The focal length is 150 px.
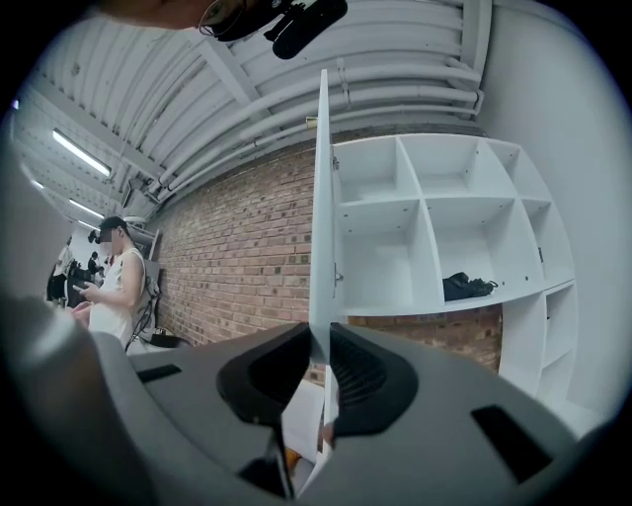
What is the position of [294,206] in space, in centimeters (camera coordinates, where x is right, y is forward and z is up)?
(-15.6, 91.7, 28.1)

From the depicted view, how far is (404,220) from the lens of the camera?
1.678ft

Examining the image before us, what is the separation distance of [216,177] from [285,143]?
0.924 m

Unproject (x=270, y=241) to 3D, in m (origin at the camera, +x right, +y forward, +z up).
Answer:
(-0.303, 0.892, 0.054)

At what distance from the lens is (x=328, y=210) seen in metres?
0.124

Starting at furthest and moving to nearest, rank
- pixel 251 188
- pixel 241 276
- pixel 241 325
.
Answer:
pixel 251 188
pixel 241 276
pixel 241 325

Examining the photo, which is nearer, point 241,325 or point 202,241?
point 241,325

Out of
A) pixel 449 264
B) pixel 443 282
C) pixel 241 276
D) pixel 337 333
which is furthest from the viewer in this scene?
pixel 241 276

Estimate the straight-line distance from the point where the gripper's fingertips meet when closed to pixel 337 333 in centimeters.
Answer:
2.3

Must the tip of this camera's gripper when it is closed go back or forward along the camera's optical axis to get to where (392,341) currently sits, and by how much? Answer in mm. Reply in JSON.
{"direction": "back", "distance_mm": 32}

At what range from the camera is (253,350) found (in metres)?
0.062

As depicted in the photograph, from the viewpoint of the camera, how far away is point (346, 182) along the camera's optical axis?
0.750m

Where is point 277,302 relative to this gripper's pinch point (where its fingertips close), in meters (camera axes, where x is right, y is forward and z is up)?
(-0.214, 0.653, -0.228)

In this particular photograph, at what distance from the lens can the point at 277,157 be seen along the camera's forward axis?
1.160 metres

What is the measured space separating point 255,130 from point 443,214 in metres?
1.385

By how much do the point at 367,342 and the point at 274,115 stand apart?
140.3cm

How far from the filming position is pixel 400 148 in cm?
46.4

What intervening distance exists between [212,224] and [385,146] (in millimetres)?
1396

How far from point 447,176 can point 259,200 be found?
121.3 cm

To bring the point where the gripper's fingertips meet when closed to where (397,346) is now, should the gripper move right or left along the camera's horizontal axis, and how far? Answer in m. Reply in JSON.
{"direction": "right", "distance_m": 0.050}

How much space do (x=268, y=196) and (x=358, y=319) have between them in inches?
38.66

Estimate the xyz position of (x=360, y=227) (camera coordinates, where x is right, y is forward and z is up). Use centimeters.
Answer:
(16.8, 58.6, 9.1)

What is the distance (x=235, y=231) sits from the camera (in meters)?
1.023

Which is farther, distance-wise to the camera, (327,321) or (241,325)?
(241,325)

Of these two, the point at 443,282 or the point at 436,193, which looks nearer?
the point at 443,282

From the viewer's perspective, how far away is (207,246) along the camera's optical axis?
1092 mm

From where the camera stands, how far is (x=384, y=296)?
55.0 centimetres
